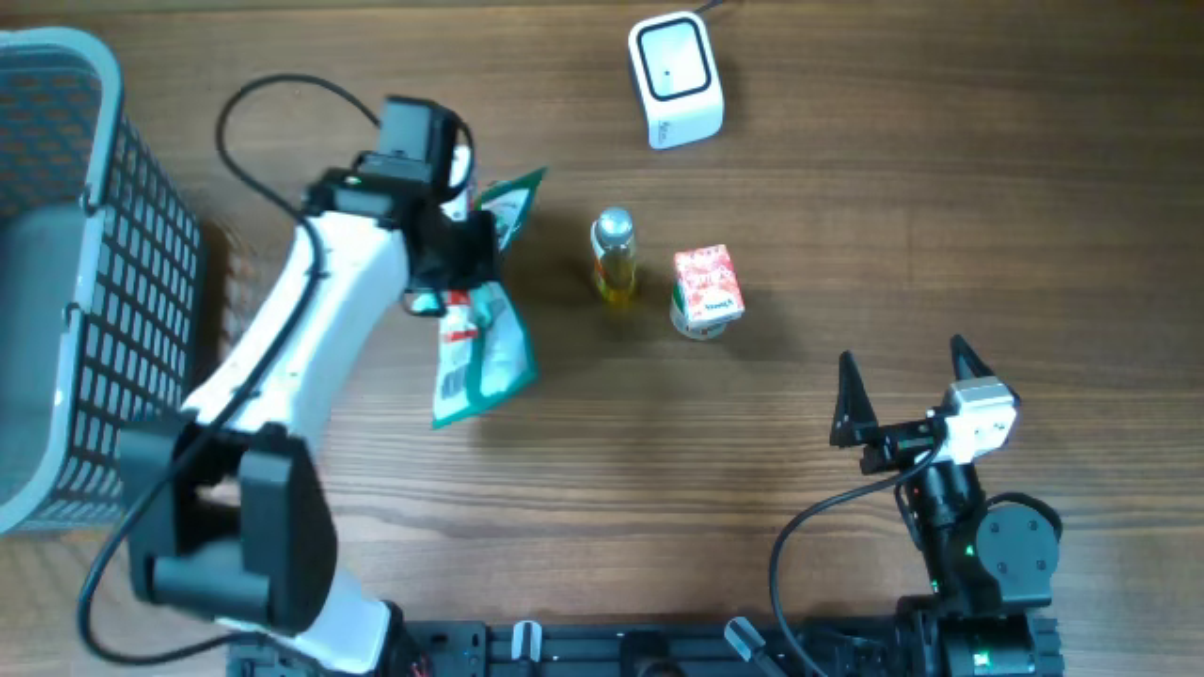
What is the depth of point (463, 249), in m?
0.735
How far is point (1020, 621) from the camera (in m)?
0.648
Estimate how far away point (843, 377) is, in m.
0.734
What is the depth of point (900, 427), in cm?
67.9
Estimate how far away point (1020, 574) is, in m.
0.578
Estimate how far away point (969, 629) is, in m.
0.641
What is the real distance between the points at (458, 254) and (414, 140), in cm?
12.1
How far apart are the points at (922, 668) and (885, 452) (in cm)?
16.2
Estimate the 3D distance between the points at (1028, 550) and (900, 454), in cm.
11.8
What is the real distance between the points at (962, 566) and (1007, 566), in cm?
4.2
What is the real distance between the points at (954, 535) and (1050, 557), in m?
0.065
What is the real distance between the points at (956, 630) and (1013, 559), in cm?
9.1
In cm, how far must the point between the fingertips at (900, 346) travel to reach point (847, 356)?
5.2
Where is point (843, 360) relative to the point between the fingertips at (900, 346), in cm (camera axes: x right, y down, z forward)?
-5.1, 1.1, -0.7
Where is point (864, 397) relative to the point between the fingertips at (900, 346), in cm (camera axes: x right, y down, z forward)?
-4.4, 4.1, -4.3
